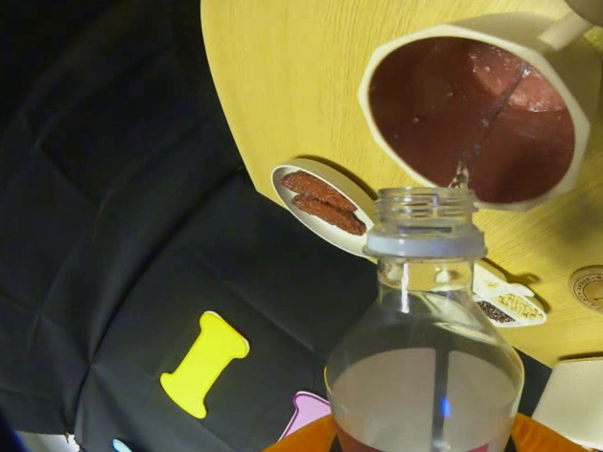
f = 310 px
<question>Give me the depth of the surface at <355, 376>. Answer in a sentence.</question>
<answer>The surface at <355, 376> has a depth from the camera of 0.078 metres.</answer>
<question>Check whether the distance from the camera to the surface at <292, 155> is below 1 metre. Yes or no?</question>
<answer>yes</answer>
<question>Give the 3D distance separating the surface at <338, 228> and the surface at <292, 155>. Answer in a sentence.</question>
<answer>In the real scene, the surface at <338, 228> and the surface at <292, 155> are separated by 0.157 metres, point to point.</answer>
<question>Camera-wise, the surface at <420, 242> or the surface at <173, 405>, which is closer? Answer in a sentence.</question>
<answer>Of the surface at <420, 242> and the surface at <173, 405>, the shallower in depth is the surface at <420, 242>.</answer>
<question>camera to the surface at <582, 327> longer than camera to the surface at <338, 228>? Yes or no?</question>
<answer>no</answer>
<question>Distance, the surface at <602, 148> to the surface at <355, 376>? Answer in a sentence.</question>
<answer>The straight-line distance between the surface at <602, 148> and the surface at <355, 376> is 0.205 metres.</answer>
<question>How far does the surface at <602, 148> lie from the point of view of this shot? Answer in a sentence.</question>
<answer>The surface at <602, 148> lies at roughly 0.124 metres from the camera.</answer>
